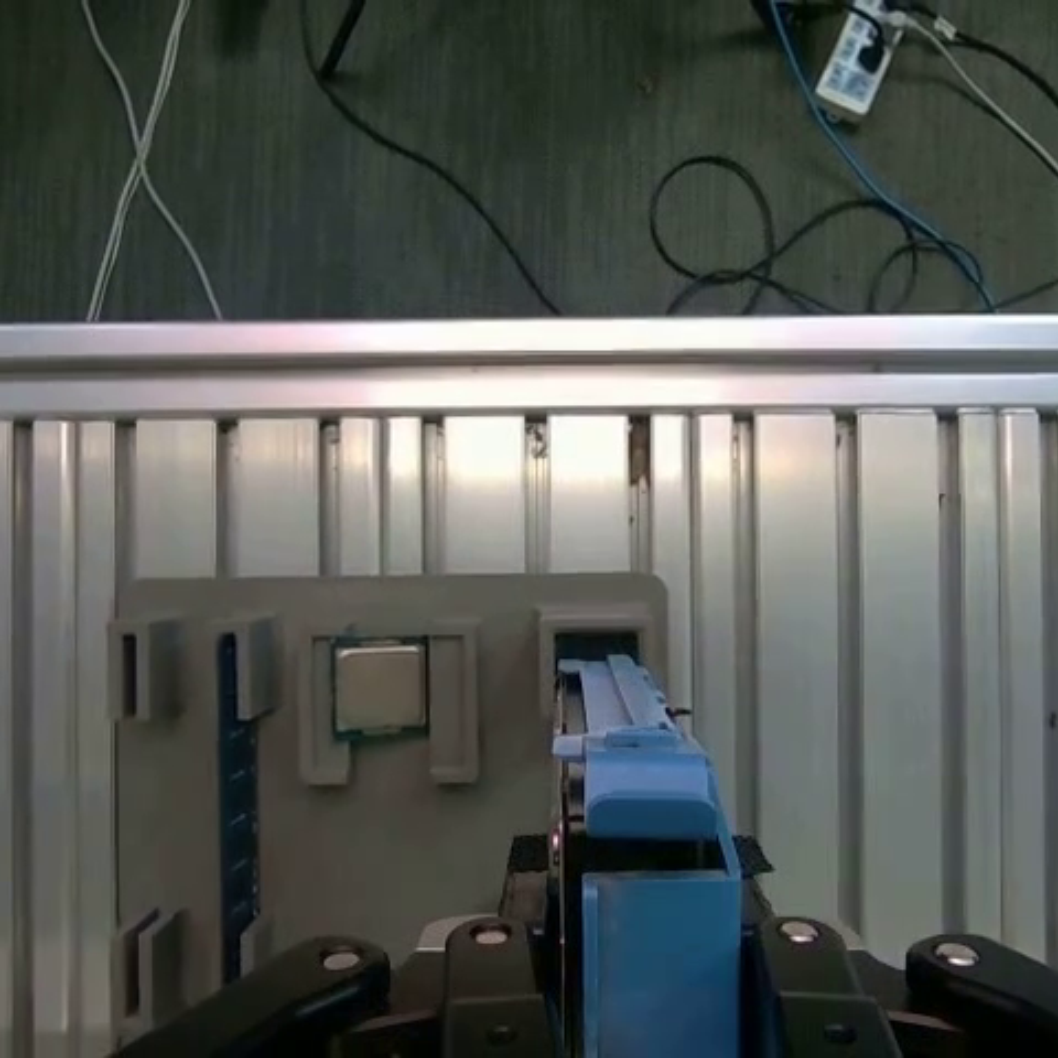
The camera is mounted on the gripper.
the processor chip real width (millimeters):
33
the processor chip distance from lens (millimeters):
319
est. distance the disk at x=638, y=796 to the processor chip at x=382, y=691 (millimeters):
209
